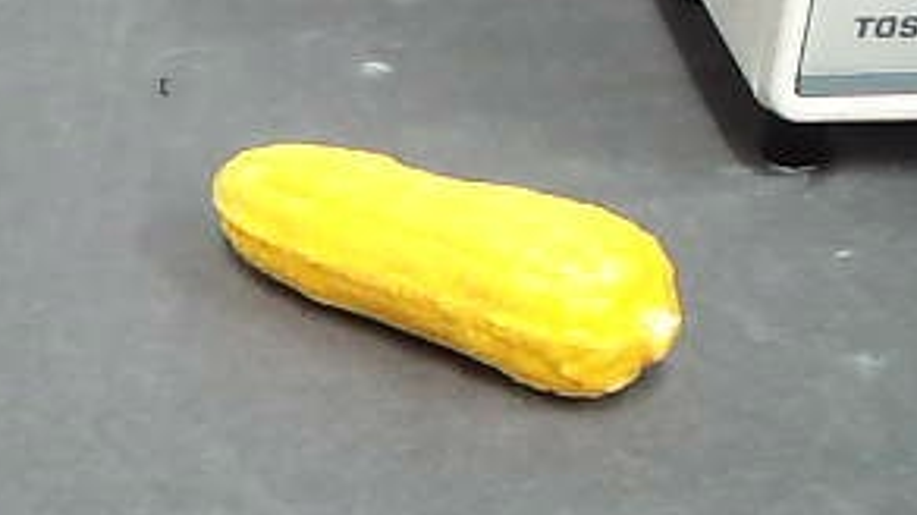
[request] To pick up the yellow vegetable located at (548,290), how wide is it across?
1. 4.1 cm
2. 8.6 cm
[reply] 1.
